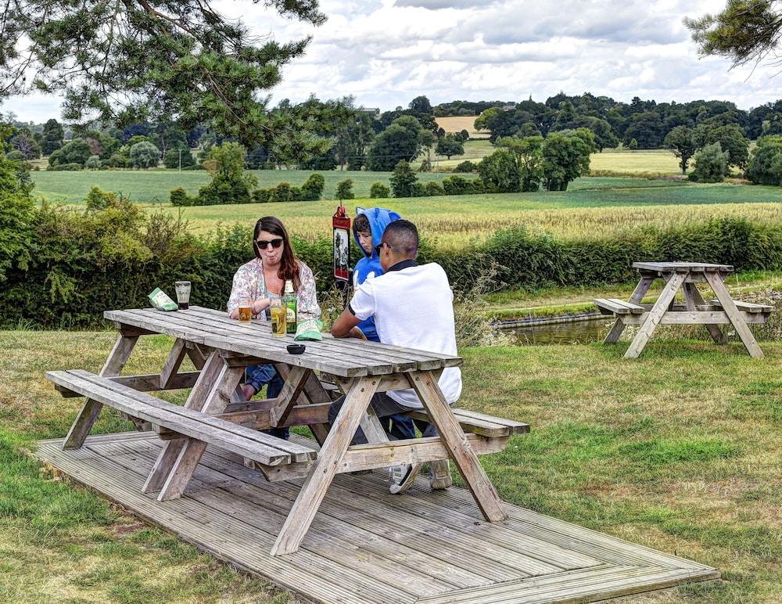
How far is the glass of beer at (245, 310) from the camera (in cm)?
620.3
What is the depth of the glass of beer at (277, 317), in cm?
550.8
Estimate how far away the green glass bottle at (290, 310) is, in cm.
563.7
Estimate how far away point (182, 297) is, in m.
6.637
